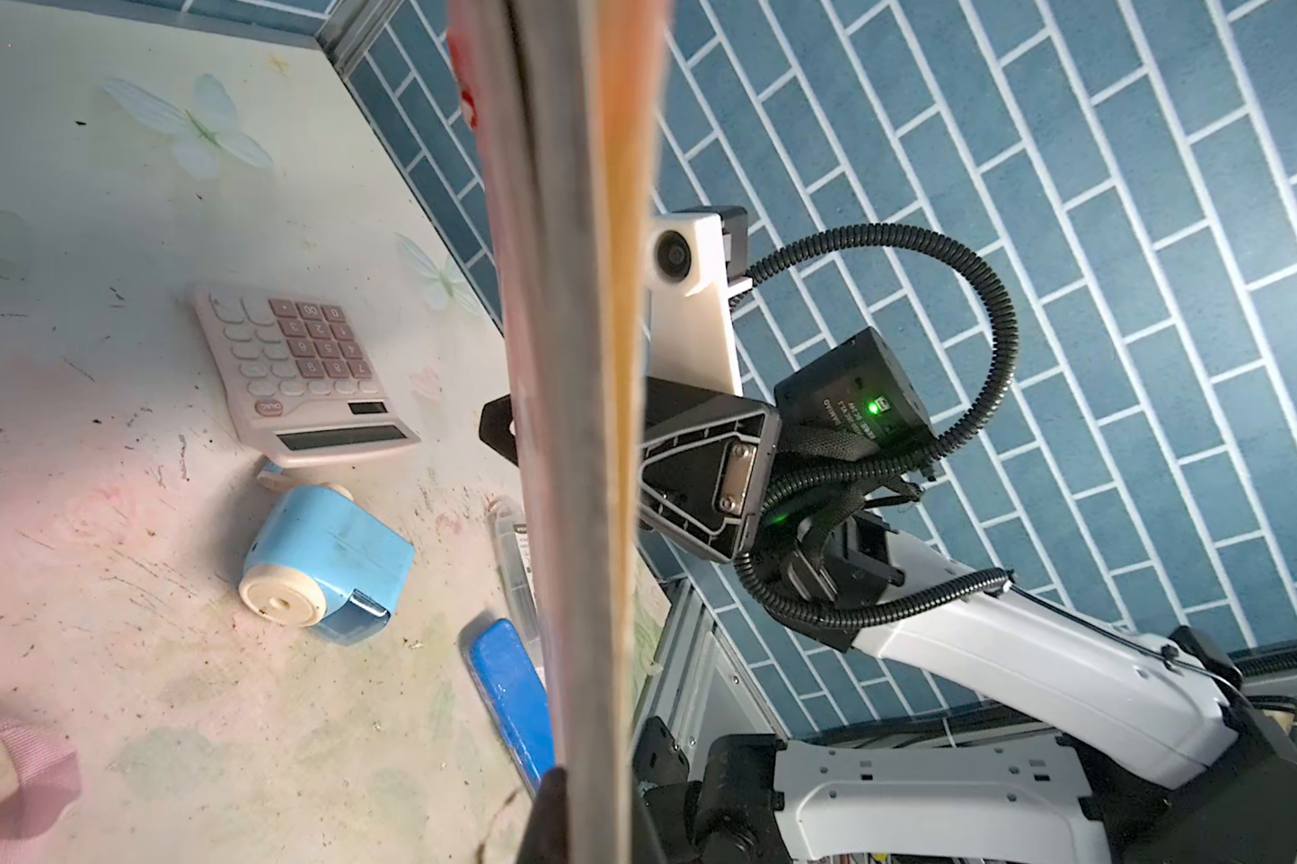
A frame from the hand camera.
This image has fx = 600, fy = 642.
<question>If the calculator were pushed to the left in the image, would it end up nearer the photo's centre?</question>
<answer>no</answer>
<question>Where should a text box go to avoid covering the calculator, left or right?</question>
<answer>right</answer>
